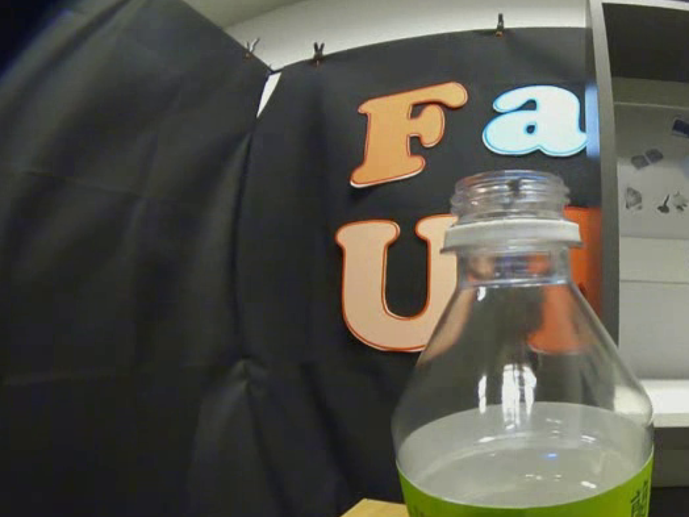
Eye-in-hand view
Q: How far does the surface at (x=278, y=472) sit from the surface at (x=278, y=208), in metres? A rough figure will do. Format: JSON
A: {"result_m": 0.70}
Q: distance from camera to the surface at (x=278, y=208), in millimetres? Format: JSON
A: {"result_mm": 1041}
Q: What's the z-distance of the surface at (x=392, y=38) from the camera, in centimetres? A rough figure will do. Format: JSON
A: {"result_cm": 115}
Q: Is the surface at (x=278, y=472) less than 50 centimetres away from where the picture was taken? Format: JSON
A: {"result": false}
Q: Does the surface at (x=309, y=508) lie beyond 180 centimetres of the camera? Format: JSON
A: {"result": false}
